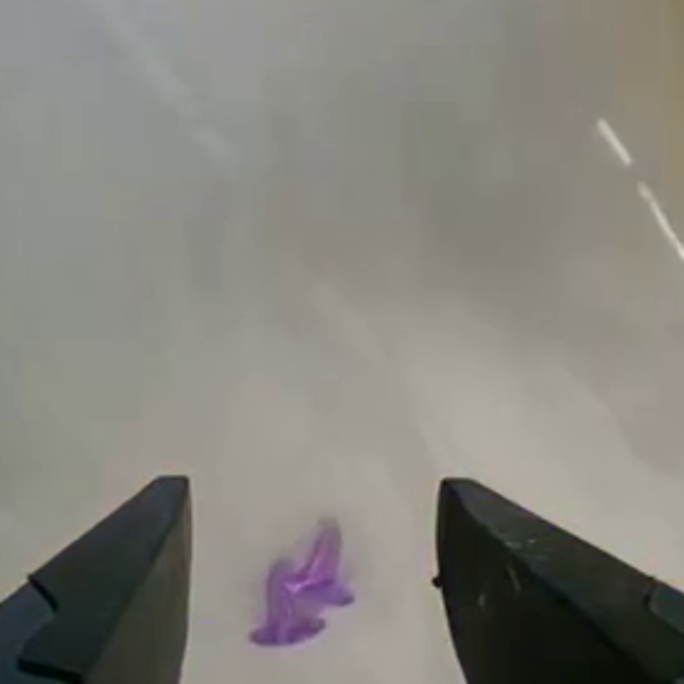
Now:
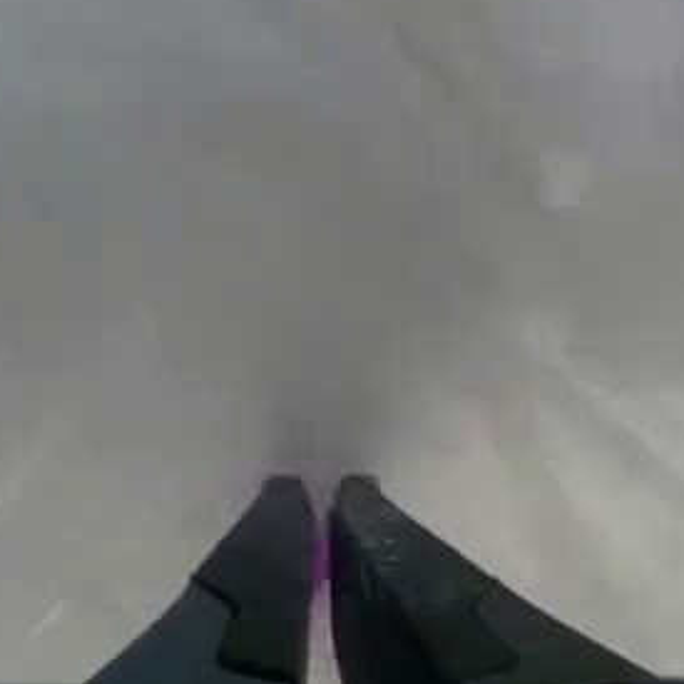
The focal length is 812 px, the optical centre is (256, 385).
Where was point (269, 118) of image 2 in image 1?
[356, 439]
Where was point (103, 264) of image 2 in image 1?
[279, 471]
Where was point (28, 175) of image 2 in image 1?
[263, 434]
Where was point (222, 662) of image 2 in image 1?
on the gripper
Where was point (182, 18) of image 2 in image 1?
[336, 401]
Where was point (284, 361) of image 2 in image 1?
[337, 525]
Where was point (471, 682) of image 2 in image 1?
on the gripper
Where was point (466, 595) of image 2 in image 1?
on the gripper
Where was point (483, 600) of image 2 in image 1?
on the gripper
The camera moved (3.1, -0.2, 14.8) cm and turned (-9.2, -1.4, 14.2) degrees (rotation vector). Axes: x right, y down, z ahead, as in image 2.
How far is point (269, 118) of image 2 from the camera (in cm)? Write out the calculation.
Match in image 1: (356, 439)
Lens distortion: small
Without the rotation = (356, 439) rotated by (9.2, 1.4, -14.2) degrees = (371, 281)
Parallax in y = 281 - 118 = 163 px
Pixels from centre = 281 - 385 = -104 px
Depth = (focal length * move down - pixels from centre * move ahead) / parallax = (812 * (-0.2) - (-104) * 14.8) / 163 = (-162.4 - (-1539.2)) / 163 = 1376.8 / 163 = 8.4 cm
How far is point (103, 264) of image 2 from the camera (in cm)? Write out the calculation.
Match in image 1: (279, 471)
Lens distortion: small
Without the rotation = (279, 471) rotated by (9.2, 1.4, -14.2) degrees = (303, 331)
Parallax in x = 303 - 103 = 200 px
Pixels from centre = 303 - 256 = 47 px
Depth = (focal length * move right - pixels from centre * move ahead) / parallax = (812 * 3.1 - 47 * 14.8) / 200 = (2517.2 - 695.6) / 200 = 1821.6 / 200 = 9.1 cm
